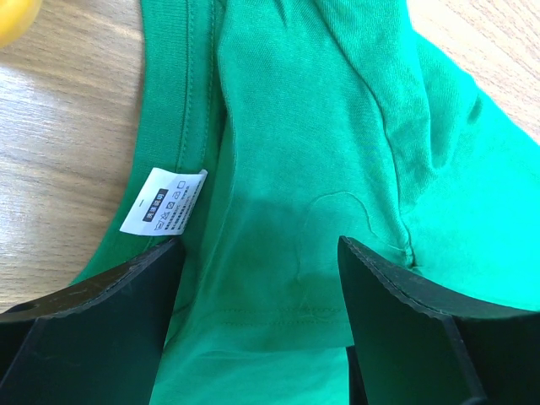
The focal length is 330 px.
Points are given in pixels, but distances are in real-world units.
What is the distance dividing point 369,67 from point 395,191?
70mm

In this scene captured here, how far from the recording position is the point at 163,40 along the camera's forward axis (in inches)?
4.82

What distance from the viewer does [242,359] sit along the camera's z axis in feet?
0.608

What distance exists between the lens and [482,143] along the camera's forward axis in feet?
0.690

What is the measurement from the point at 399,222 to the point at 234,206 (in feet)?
0.333

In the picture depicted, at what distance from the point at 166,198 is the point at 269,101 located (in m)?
0.061

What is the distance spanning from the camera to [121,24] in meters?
0.117

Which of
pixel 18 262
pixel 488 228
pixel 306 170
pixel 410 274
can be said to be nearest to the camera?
pixel 410 274

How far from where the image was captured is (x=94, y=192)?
131 millimetres

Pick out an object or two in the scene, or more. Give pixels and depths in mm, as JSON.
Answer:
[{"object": "white neck label", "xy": [163, 200], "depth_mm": 130}]

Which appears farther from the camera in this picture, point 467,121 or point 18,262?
point 467,121

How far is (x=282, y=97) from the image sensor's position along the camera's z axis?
146 millimetres

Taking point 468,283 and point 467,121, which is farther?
point 468,283

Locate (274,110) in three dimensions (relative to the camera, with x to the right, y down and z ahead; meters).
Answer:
(0.001, -0.043, 0.147)

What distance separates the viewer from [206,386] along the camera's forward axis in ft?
0.595

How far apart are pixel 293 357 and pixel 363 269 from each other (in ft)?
0.377

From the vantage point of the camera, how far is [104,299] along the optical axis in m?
0.081

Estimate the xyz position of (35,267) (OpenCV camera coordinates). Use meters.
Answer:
(-0.094, 0.024, 0.130)
